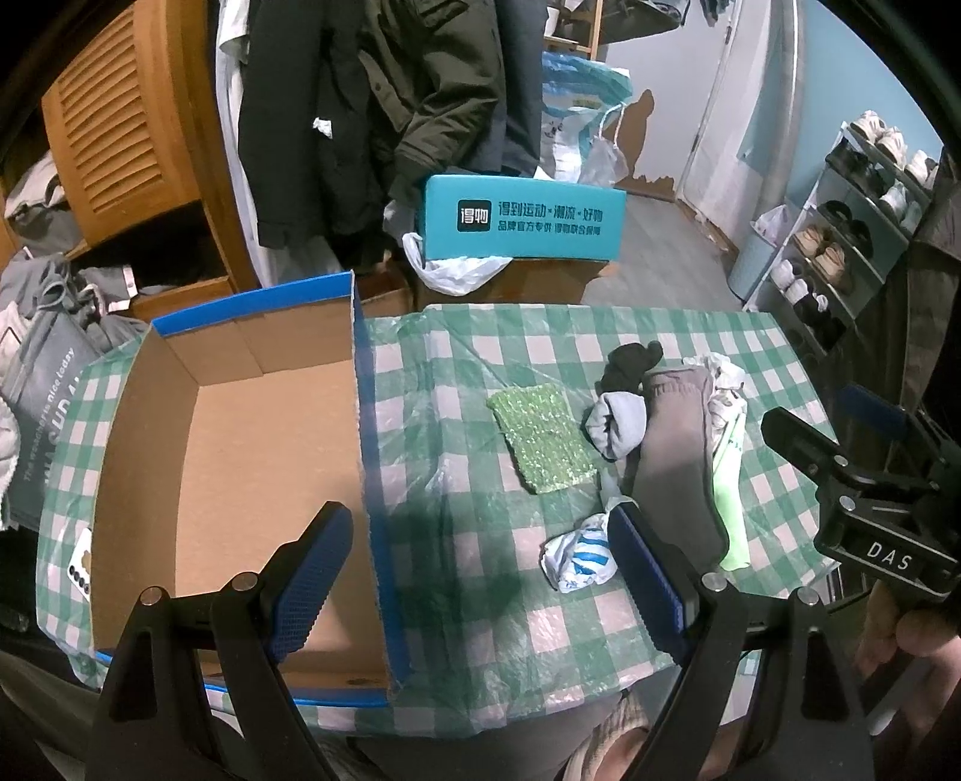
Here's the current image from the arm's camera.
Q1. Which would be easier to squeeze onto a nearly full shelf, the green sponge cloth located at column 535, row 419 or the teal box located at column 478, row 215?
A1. the green sponge cloth

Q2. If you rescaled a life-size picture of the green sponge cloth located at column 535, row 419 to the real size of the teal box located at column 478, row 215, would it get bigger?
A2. yes

